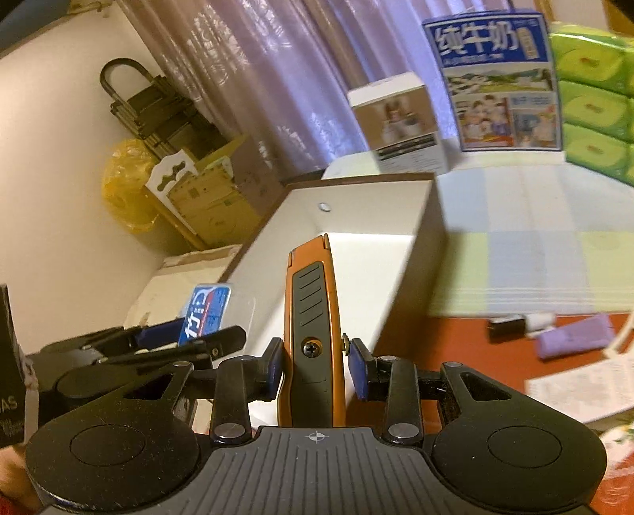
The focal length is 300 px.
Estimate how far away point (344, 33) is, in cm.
100.2
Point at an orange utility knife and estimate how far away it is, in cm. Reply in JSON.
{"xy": [311, 399], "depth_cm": 11.4}
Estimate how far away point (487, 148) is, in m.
0.486
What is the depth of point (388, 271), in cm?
42.3
